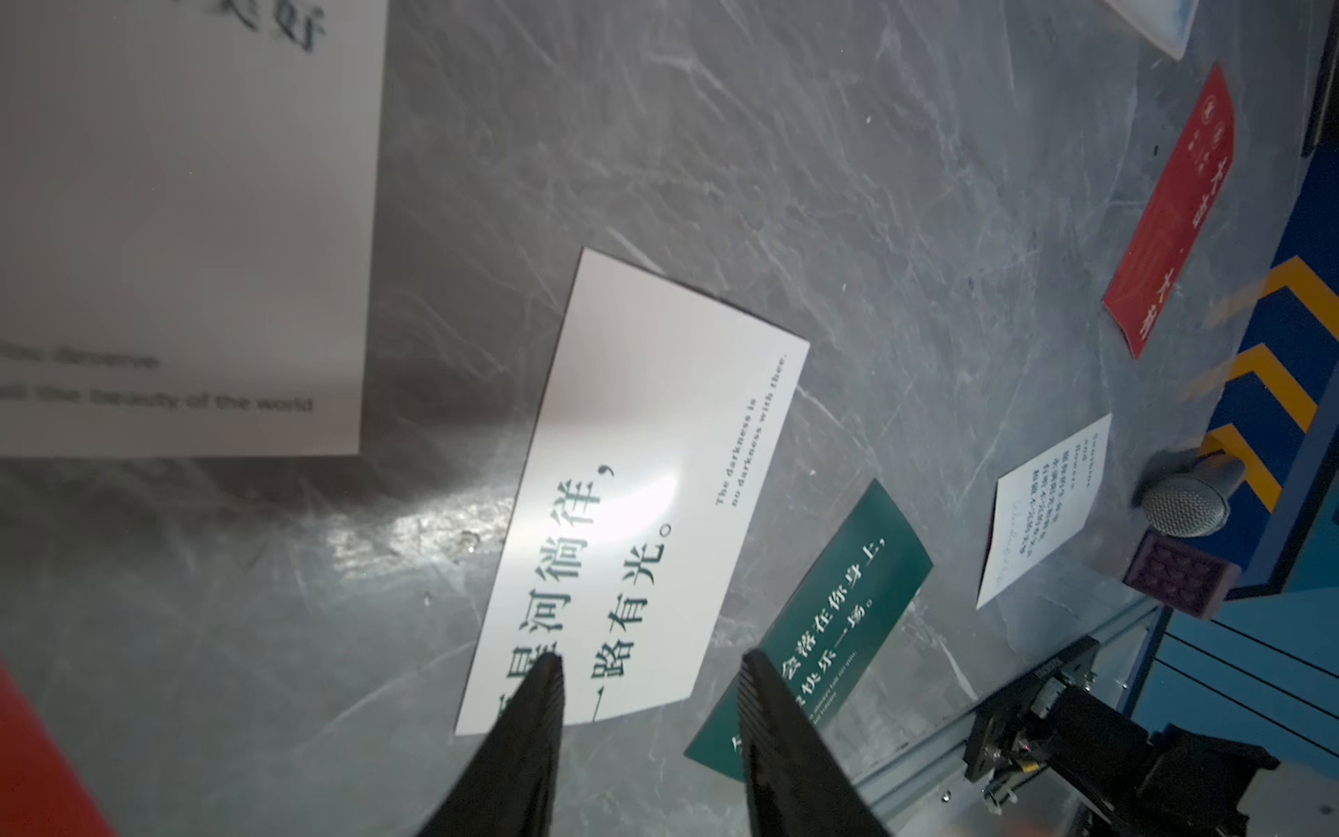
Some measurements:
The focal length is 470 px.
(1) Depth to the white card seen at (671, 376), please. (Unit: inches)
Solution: 5.8
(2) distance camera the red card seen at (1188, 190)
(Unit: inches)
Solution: 11.6
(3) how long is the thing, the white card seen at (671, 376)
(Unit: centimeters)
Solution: 14.6
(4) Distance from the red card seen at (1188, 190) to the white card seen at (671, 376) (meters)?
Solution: 0.381
